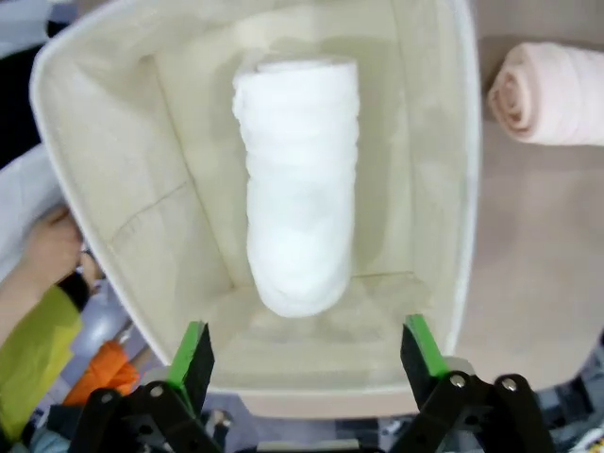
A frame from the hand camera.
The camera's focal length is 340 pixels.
What's the minimum gripper opening that fits around the white towel?

about 7.5 centimeters

The white towel is how far from the camera?

about 21.8 centimeters

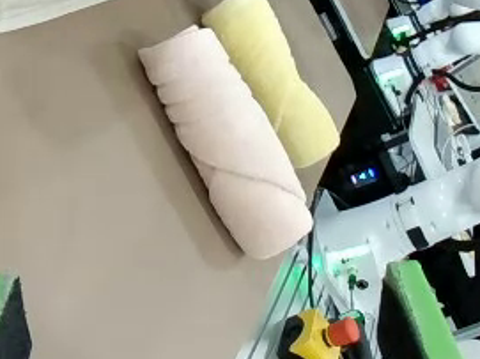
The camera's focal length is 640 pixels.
What's the minimum gripper opening that fits around the cream towel?

about 7.5 centimeters

The cream towel is how far from the camera?

about 54.4 centimeters

